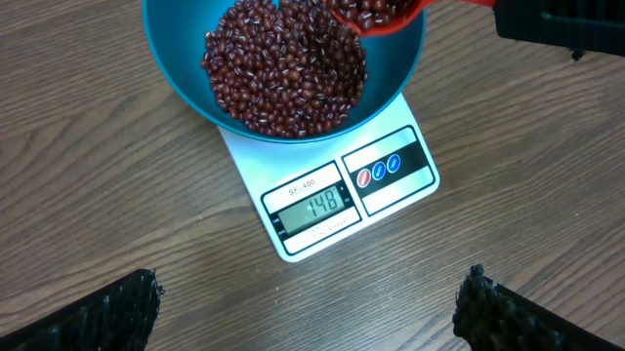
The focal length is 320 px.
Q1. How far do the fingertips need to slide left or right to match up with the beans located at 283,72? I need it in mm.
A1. 21 mm left

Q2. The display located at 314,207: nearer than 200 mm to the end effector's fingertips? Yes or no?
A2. yes

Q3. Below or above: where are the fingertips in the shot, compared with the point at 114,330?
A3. above

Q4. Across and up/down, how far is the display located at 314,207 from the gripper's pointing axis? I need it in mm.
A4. 2 mm right and 65 mm down

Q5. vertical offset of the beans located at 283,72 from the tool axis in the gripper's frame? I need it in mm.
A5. 40 mm up

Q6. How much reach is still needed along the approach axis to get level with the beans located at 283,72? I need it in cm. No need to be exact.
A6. 16 cm

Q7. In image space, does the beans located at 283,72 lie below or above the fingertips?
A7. above

